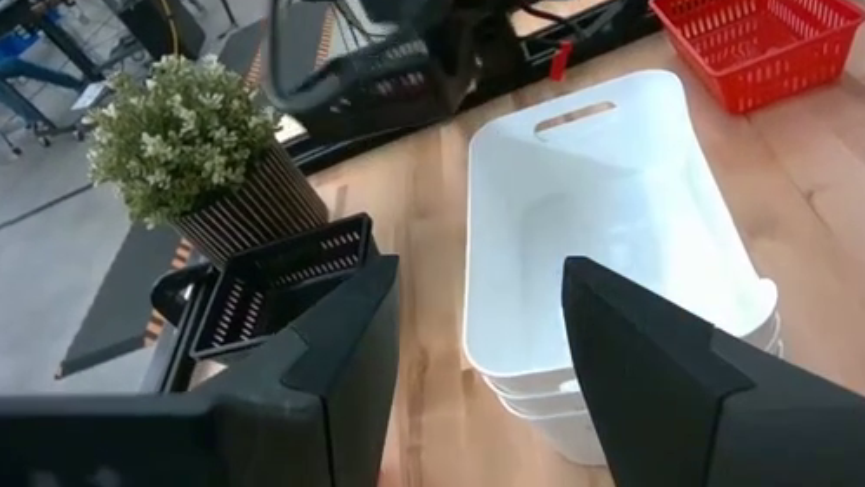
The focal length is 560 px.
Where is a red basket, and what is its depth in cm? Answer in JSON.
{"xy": [761, 26], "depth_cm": 52.9}
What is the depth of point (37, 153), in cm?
440.0
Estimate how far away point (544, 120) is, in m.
0.401
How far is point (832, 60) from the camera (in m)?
0.428
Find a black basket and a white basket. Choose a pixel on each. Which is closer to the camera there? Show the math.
Black basket: at (282, 277), depth ≈ 54.3 cm
White basket: at (591, 186), depth ≈ 42.6 cm
Depths: 42.6 < 54.3
Answer: white basket
